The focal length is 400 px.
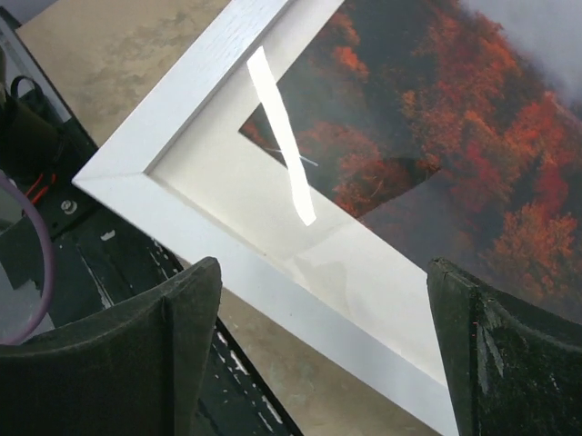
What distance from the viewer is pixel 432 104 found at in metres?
0.225

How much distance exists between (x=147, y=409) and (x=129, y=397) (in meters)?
0.010

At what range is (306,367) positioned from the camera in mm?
289

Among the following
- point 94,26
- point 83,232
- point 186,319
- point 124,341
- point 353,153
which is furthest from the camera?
point 94,26

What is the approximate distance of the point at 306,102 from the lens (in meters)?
0.214

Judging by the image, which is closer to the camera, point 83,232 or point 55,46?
point 83,232

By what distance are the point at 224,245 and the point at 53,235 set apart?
0.274 metres

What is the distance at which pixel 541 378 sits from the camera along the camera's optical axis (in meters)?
0.066

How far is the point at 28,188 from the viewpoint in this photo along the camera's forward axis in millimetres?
416

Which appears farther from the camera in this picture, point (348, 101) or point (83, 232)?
point (83, 232)

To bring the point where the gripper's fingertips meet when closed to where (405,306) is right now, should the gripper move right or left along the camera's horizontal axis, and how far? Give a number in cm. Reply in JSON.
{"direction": "right", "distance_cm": 4.7}

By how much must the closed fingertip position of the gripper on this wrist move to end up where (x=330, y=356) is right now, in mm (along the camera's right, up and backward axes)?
(6, -49, -39)

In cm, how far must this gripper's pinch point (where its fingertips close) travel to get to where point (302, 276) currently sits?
5.0

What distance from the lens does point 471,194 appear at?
0.718ft

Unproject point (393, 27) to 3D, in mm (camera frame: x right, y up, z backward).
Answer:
(61, 112, -229)

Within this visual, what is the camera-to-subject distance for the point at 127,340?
0.273 feet

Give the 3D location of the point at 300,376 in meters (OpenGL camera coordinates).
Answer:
(0.007, -0.116, -0.288)

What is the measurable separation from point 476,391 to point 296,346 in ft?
0.698

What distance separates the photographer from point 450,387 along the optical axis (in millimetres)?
118

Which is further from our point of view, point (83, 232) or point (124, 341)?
point (83, 232)

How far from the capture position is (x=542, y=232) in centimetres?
22.2

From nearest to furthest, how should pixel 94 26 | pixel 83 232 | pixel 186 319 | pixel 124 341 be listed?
pixel 124 341, pixel 186 319, pixel 83 232, pixel 94 26

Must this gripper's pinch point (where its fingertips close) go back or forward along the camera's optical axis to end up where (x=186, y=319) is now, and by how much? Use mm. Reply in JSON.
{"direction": "back", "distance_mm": 34}

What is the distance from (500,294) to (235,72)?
168 millimetres

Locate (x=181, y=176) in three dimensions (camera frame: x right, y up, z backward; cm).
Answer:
(-5.2, 2.0, -19.6)

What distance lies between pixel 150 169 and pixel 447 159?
159mm

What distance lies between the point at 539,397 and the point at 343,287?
0.133m
